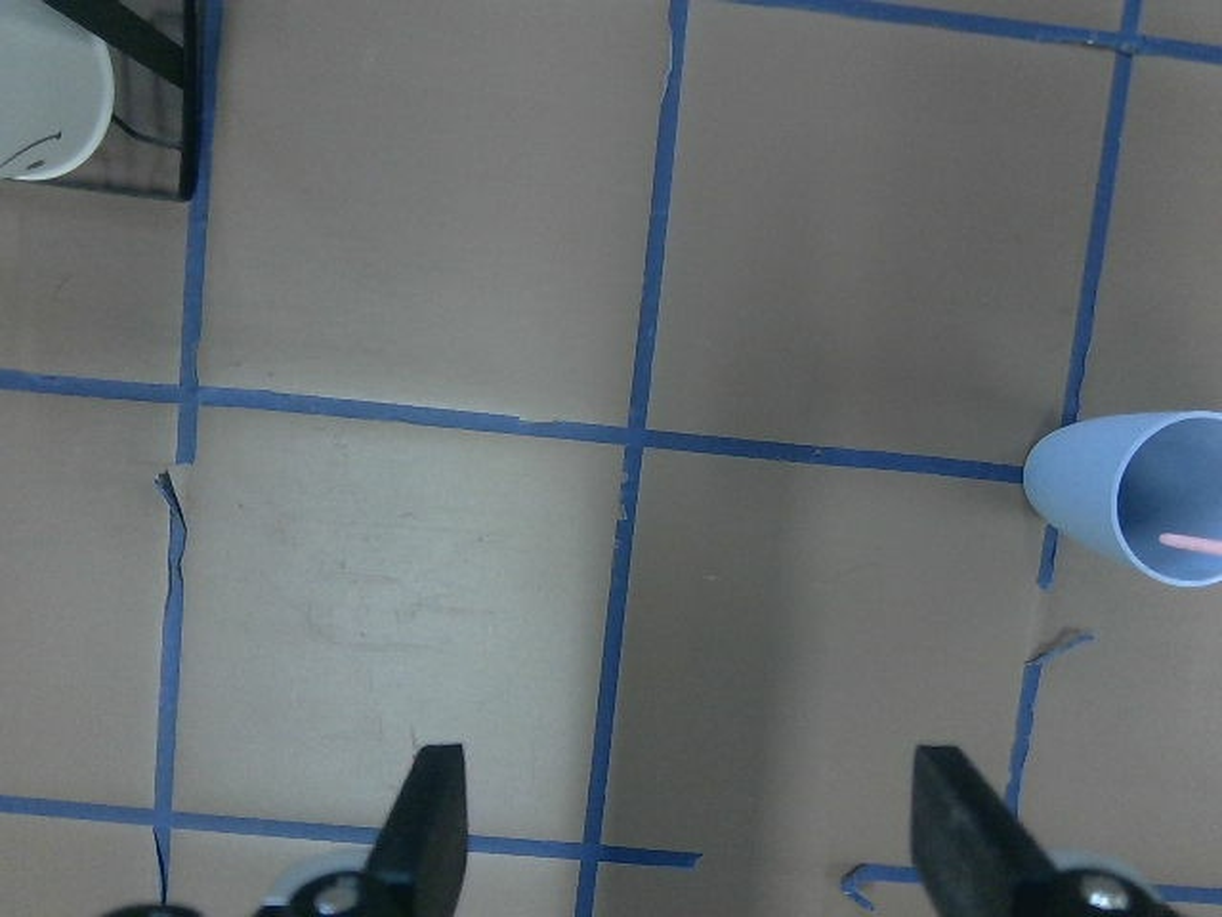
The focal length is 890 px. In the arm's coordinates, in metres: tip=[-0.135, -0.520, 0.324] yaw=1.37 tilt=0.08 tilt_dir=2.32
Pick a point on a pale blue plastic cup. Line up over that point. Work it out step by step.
Pale blue plastic cup: at (1148, 478)
Where the gripper would land: (615, 539)
Offset right in the picture ≈ 0.287 m
Offset up in the picture ≈ 0.027 m
Picture right, in the arm's axes = (cos(yaw), sin(yaw)) = (cos(1.37), sin(1.37)) = (0.199, 0.980)
Picture up, in the arm's axes = (-sin(yaw), cos(yaw)) = (-0.980, 0.199)
Move = offset right × picture right + offset up × picture up = 0.287 × (0.199, 0.980) + 0.027 × (-0.980, 0.199) = (0.031, 0.287) m
Goal = tip + move = (-0.135, -0.520) + (0.031, 0.287) = (-0.104, -0.233) m
Length of the move = √(0.031² + 0.287²) = 0.289 m
Lined up before moving (within 0.02 m)? 0.289 ≥ 0.02, so no
